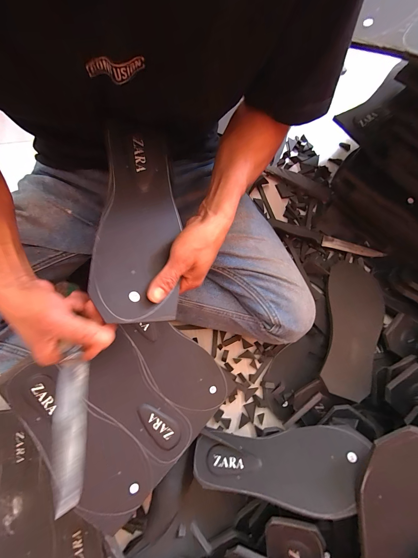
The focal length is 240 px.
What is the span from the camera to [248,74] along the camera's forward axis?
275 millimetres

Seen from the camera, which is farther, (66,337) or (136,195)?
(136,195)

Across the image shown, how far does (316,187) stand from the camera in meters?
0.554

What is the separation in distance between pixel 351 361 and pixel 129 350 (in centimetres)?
36.7

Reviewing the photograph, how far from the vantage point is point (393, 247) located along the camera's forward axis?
50.1 cm

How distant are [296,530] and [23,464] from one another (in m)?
0.419

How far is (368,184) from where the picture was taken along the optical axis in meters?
0.473

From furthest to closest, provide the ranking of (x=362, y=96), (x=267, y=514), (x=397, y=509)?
(x=362, y=96) → (x=267, y=514) → (x=397, y=509)

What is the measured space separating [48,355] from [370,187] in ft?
1.919

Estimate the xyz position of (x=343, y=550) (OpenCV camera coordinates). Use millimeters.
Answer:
(184, 371, 333)

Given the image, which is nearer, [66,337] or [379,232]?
[66,337]

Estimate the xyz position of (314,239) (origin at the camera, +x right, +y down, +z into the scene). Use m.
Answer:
(0.221, -0.084, 0.513)

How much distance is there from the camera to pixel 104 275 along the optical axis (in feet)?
0.851

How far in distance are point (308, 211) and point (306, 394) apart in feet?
1.222

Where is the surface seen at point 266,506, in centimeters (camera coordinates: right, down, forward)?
(9.1, 35.9, 38.4)

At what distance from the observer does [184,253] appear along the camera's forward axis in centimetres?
26.9

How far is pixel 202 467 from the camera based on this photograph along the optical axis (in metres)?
0.373

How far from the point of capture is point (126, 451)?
356mm

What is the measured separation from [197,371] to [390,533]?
302 millimetres

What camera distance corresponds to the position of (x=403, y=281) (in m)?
0.458

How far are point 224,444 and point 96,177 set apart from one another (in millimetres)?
461

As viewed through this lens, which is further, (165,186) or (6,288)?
(165,186)

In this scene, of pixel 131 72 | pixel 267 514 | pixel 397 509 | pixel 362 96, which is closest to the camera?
pixel 131 72
